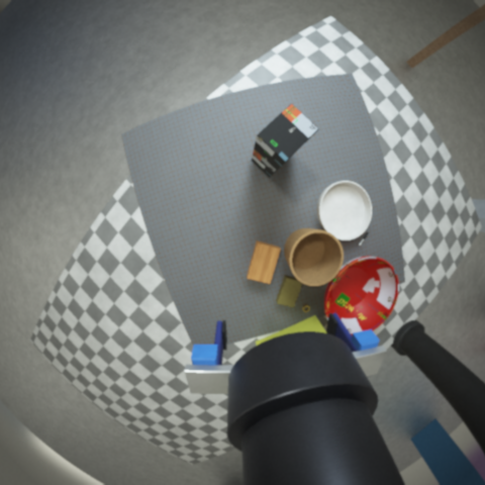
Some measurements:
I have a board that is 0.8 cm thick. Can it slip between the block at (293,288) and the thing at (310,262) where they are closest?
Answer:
Yes.
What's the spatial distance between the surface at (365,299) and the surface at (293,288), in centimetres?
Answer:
15.6 cm.
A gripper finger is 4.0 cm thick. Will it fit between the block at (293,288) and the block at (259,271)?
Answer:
No.
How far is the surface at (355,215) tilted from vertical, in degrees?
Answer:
90°.
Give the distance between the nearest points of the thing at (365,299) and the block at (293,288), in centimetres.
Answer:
4.1 cm.
